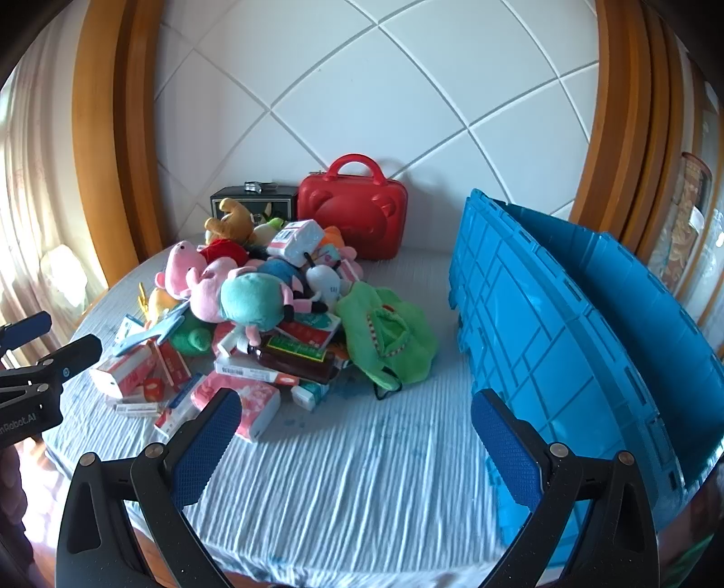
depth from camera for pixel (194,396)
approx. 36 cm
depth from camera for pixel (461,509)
approx. 30 cm
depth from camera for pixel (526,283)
approx. 27 cm
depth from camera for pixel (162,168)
approx. 75 cm
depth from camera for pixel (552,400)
approx. 20 cm
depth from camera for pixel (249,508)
approx. 29 cm
